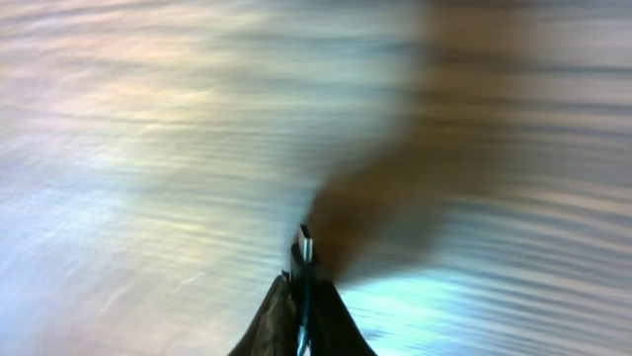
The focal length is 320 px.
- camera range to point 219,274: 0.115 meters
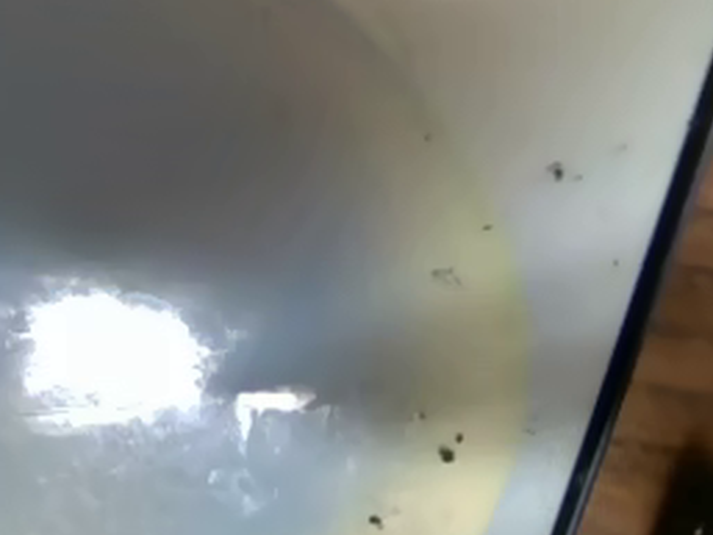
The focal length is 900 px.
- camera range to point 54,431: 0.083 meters
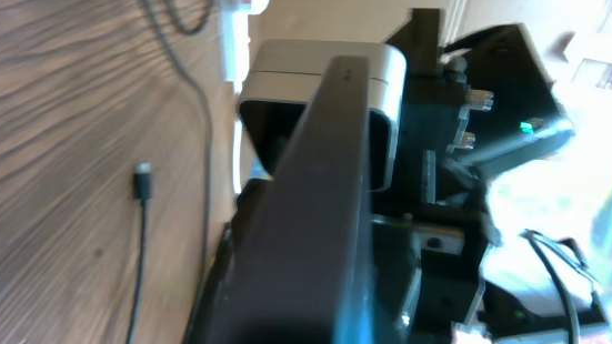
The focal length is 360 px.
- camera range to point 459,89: 0.162 meters
